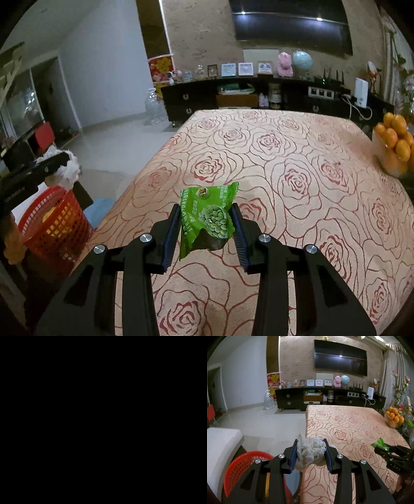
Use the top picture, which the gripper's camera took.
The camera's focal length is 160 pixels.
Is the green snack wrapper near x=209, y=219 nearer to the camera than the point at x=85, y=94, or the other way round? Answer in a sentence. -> Pretty sure it's the green snack wrapper near x=209, y=219.
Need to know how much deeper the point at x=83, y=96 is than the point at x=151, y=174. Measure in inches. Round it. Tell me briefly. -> by 73 in
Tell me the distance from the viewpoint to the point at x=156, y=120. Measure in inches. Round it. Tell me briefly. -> About 72 in.
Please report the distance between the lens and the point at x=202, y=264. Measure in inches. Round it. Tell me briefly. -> Looks like 7 in.
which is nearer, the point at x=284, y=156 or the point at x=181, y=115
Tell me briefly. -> the point at x=284, y=156
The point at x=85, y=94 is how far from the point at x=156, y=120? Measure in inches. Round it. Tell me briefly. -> About 75 in apart.
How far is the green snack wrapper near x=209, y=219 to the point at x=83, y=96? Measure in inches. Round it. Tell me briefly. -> roughly 137 in
